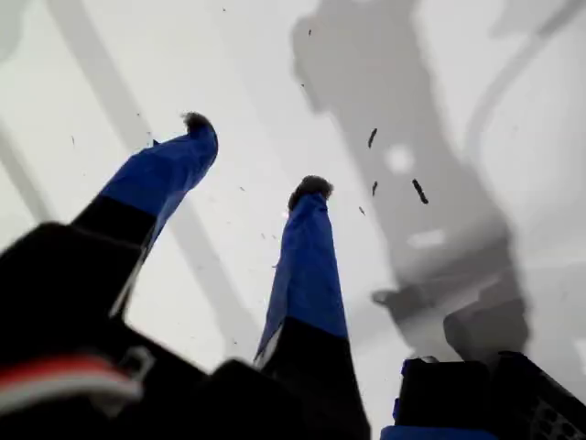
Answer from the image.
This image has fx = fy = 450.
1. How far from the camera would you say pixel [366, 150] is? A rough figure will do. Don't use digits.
Twenty-four centimetres.
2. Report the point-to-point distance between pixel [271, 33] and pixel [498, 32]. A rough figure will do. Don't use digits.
Eleven centimetres.
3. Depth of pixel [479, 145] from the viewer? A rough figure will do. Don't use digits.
Twenty-one centimetres.
